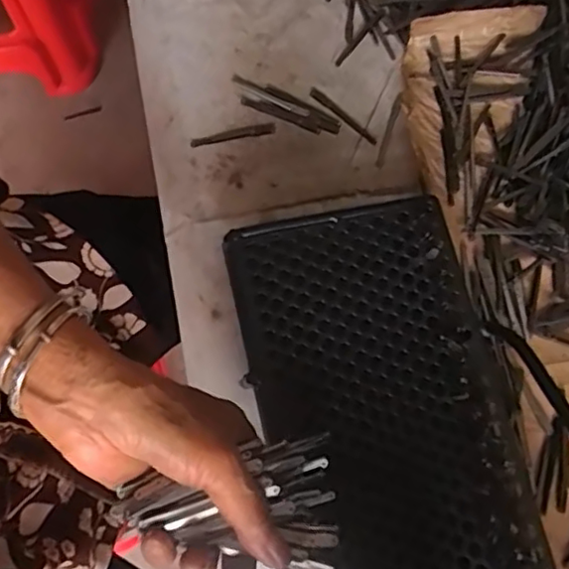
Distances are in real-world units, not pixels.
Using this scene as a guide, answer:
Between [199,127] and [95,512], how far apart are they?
1.050 ft

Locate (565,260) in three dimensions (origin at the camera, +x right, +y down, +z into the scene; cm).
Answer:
(21.6, -2.0, 48.3)

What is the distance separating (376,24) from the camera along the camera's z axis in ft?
1.69

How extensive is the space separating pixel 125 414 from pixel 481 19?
0.43 meters

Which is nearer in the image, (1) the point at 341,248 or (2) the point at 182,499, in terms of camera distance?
(2) the point at 182,499

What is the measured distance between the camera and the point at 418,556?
368mm

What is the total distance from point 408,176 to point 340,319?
6.14 inches

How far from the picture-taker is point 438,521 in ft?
1.22

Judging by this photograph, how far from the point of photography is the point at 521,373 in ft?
1.51

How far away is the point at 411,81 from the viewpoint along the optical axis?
19.82 inches

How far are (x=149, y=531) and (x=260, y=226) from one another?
0.19 metres

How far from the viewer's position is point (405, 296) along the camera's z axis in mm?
403

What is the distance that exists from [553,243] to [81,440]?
37.3 centimetres

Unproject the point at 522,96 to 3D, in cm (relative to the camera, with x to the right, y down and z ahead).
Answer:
(19.7, -15.7, 50.4)

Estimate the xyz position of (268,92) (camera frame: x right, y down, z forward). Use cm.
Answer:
(-1.4, -15.9, 49.2)

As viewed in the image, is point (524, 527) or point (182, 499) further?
point (524, 527)

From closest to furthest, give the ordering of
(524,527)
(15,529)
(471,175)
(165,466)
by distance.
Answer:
(165,466)
(524,527)
(15,529)
(471,175)

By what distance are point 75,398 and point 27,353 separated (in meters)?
0.03

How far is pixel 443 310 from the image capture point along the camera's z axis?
1.314 feet

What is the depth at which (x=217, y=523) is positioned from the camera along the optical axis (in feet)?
1.06

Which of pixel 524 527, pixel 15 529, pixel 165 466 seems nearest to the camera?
pixel 165 466

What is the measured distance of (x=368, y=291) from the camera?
0.40 meters

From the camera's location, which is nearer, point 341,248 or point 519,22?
point 341,248
